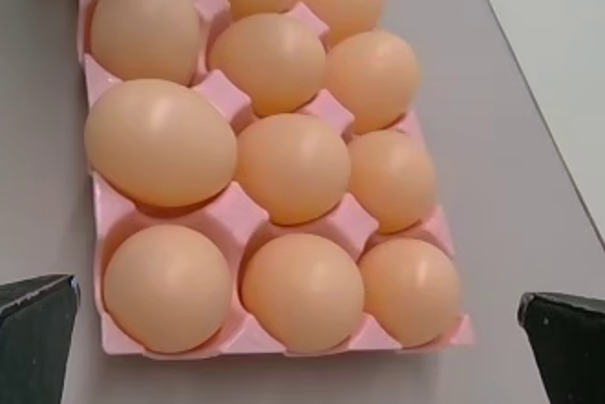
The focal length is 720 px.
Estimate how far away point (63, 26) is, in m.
0.289
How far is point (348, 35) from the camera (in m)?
0.308
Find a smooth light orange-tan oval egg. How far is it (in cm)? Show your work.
Location: (300, 284)
Edge pixels: (262, 247), (350, 335)
Size in the image = √((350 − 262)² + (335 − 247)²) = 124 px
Real size ≈ 4.0 cm
Depth = focal length × real size / size in the image = 720 × 4.0 / 124 = 23.2 cm
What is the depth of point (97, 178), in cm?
22.4
